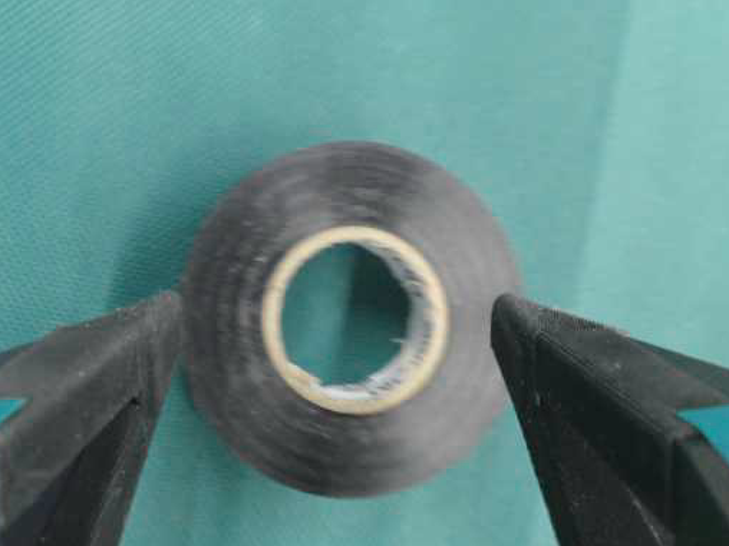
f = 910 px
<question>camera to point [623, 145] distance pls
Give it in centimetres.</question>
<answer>About 21.4 centimetres from the camera.</answer>
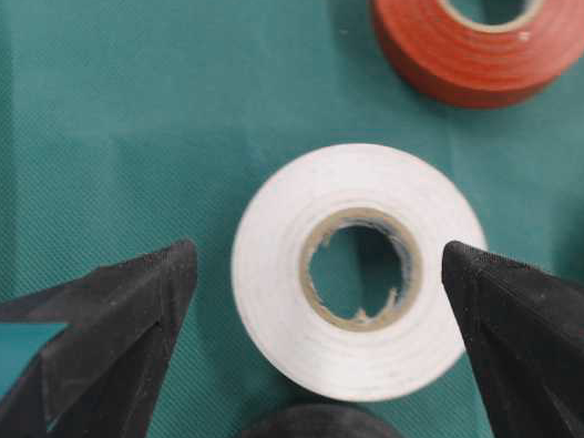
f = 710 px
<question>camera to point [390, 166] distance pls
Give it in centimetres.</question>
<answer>About 21.2 centimetres from the camera.</answer>
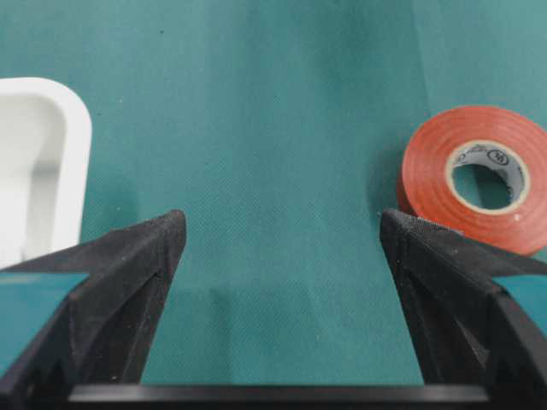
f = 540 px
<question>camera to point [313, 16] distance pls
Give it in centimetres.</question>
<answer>About 30.2 centimetres from the camera.</answer>
